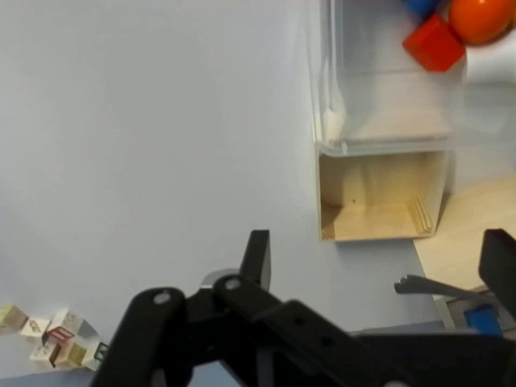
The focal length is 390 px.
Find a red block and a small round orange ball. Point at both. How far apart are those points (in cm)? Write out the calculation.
Red block: at (434, 46), depth ≈ 34.5 cm
Small round orange ball: at (479, 16), depth ≈ 32.2 cm
Gap across the image ≈ 3.3 cm
Depth gap = 34.5 - 32.2 = 2.3 cm
Total distance = sqrt(gap across the image^2 + depth gap^2) = sqrt(3.3^2 + 2.3^2) = 4.0 cm
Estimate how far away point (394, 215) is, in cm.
47.4
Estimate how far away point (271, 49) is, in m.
0.378
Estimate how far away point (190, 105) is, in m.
0.412
